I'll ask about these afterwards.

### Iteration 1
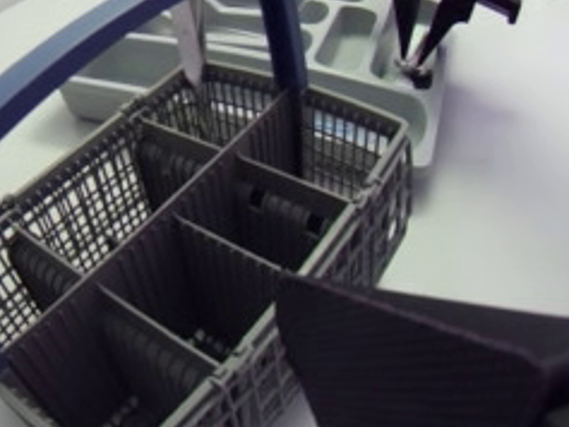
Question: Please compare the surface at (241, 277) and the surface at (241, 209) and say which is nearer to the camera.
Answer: surface at (241, 277)

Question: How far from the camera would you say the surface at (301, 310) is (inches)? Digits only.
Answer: 4

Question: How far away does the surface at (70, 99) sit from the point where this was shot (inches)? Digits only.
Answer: 18

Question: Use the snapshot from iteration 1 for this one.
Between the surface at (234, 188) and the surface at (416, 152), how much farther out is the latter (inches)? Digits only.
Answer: 4

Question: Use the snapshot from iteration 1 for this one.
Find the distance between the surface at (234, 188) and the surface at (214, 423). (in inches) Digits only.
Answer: 5


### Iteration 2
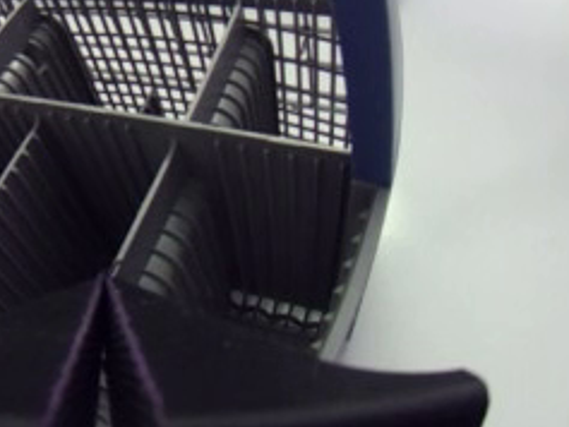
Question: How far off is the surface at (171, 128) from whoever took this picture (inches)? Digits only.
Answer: 6


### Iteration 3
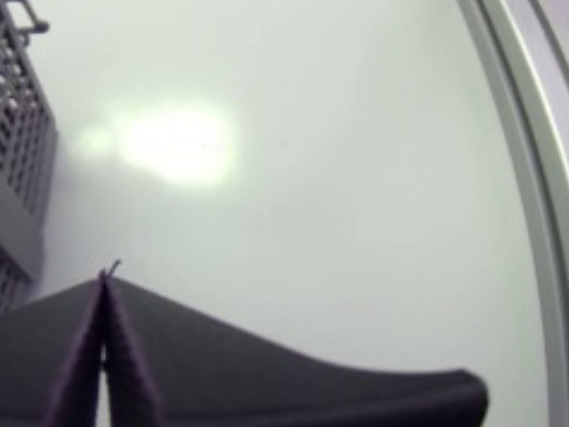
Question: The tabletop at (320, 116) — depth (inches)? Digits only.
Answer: 10


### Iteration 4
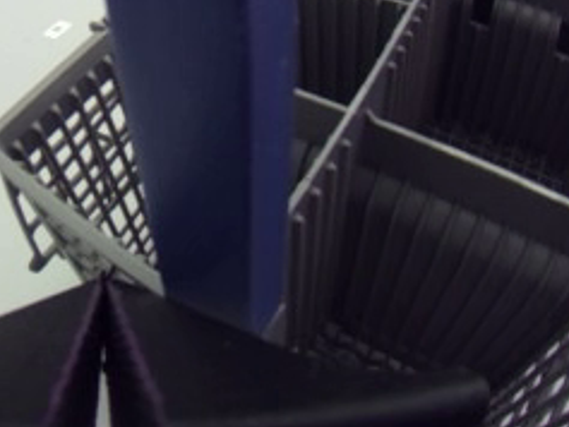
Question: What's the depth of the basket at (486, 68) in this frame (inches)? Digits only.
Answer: 8

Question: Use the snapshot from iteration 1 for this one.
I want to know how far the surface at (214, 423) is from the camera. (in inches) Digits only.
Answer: 8

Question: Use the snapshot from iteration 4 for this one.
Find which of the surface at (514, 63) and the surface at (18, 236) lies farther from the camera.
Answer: surface at (18, 236)

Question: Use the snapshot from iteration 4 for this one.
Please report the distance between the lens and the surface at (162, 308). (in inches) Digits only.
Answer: 4

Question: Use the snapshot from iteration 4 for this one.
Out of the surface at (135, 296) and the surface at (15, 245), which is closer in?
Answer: surface at (135, 296)

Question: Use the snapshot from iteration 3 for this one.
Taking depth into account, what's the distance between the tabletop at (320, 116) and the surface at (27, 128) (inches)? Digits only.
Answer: 5

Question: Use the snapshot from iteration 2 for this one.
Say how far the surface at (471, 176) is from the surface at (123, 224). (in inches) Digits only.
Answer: 7

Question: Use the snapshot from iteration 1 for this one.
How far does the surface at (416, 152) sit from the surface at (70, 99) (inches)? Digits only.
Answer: 12

